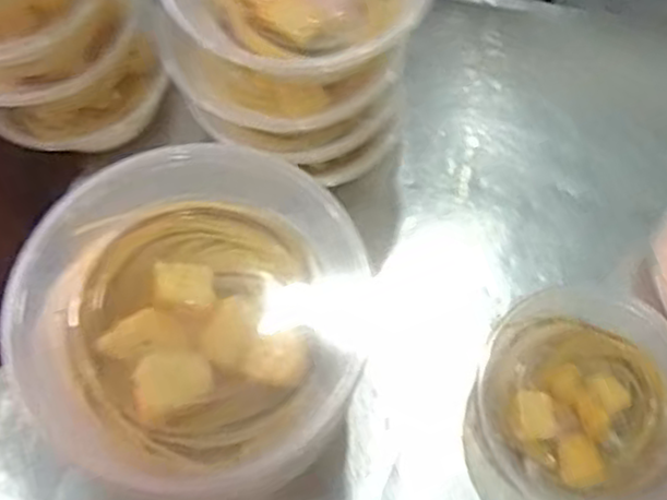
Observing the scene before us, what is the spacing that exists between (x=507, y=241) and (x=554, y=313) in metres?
0.11

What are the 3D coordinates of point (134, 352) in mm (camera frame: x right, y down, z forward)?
(-96, 49, 411)

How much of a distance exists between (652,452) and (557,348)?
102mm

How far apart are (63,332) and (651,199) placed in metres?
0.53

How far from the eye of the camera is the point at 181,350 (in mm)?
416

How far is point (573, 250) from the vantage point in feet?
2.30

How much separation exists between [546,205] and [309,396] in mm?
391

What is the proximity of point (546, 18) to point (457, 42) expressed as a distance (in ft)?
0.40

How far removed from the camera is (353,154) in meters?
0.66

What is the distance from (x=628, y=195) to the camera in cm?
71.7

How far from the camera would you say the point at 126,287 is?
0.42 metres

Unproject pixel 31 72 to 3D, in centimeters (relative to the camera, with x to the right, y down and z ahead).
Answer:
(-22.8, -13.8, 61.5)

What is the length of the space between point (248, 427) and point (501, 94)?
18.64 inches

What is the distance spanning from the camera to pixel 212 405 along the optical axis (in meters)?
0.41

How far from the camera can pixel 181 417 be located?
0.40 meters

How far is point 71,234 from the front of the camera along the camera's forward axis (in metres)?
0.42

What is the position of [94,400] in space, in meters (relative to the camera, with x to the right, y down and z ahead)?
(-0.112, 0.070, 0.402)

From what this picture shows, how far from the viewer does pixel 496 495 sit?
64.5 centimetres
